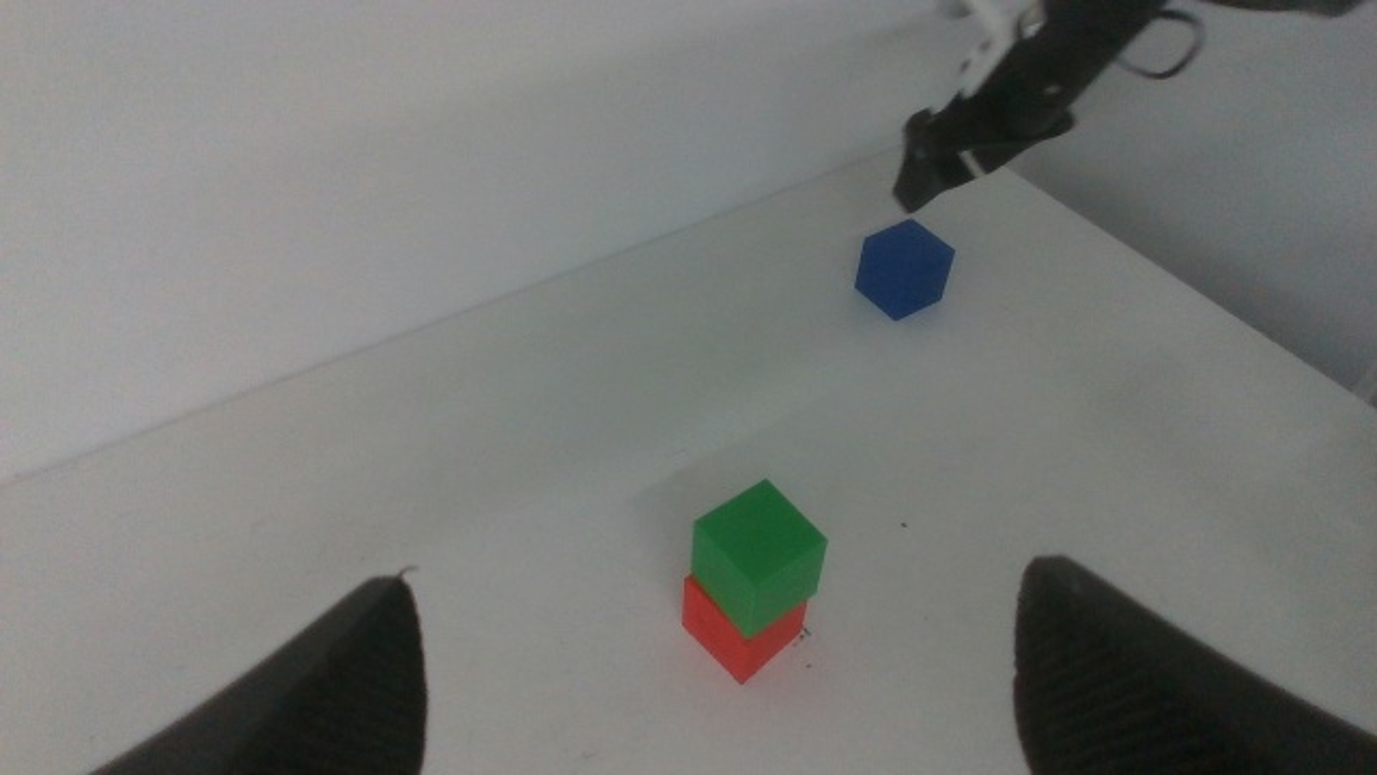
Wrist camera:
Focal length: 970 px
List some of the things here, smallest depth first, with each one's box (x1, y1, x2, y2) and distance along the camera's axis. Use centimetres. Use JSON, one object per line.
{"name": "green cube", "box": [691, 480, 826, 637], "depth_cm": 48.6}
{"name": "red cube", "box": [682, 577, 807, 685], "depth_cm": 54.1}
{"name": "blue cube", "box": [854, 220, 955, 321], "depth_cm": 73.7}

